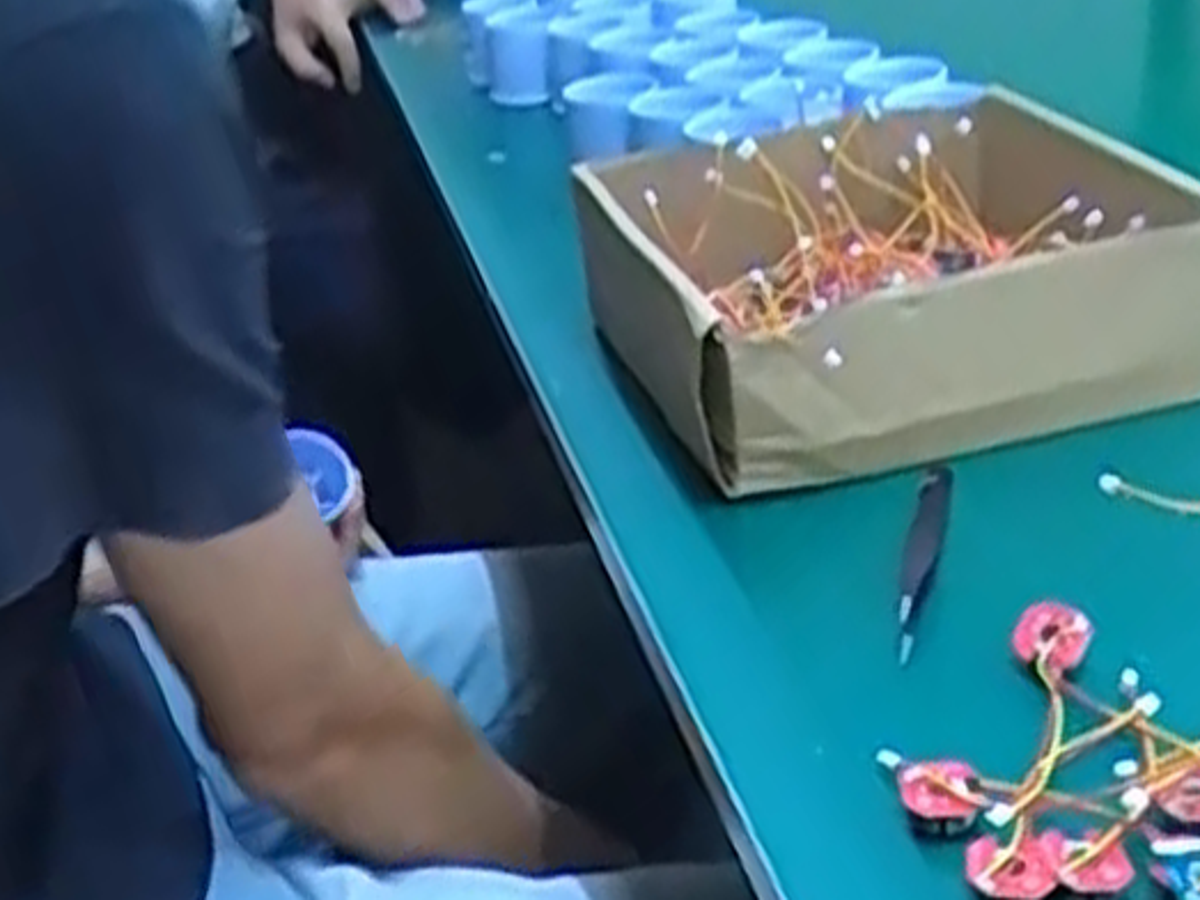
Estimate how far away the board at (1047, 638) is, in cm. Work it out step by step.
Endpoints: (1010, 638), (1093, 638)
Real size ≈ 2.3 cm
Apparent size = 1093 - 1010 = 83 px
Focal length ≈ 1650 px
Depth = focal length * real size / apparent size = 1650 * 2.3 / 83 = 45.7 cm
